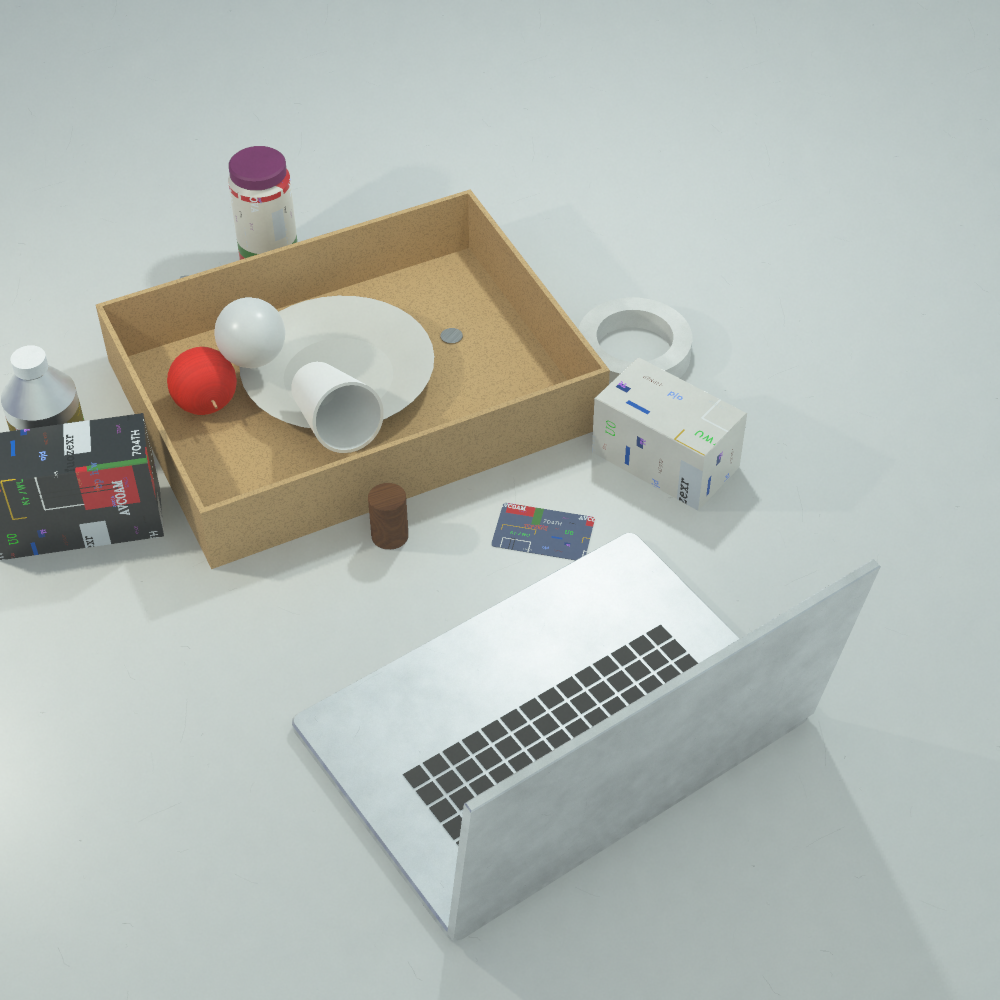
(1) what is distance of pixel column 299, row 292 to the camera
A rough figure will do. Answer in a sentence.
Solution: The distance between the lens and pixel column 299, row 292 is 1.8 m.
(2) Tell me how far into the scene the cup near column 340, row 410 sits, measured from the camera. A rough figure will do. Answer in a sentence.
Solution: In camera coordinates, the cup near column 340, row 410 has a depth of 1.6 m.
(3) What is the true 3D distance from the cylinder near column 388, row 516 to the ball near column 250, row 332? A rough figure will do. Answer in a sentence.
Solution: distance from the cylinder near column 388, row 516 to the ball near column 250, row 332 is roughly 0.2 m
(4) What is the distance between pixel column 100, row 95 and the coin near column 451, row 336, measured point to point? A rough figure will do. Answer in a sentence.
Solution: The Euclidean distance from pixel column 100, row 95 to the coin near column 451, row 336 measures 0.6 m.
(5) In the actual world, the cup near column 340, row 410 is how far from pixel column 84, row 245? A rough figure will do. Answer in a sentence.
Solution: Taking depth into account, the cup near column 340, row 410 and pixel column 84, row 245 are 0.4 m apart.
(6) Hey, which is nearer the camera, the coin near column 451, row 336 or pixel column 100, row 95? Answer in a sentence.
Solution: Between the coin near column 451, row 336 and pixel column 100, row 95, the one that comes first in depth is the coin near column 451, row 336.
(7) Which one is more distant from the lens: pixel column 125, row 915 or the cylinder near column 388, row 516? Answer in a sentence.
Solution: When pixel column 125, row 915 and the cylinder near column 388, row 516 are compared by camera distance, the farther is the cylinder near column 388, row 516.
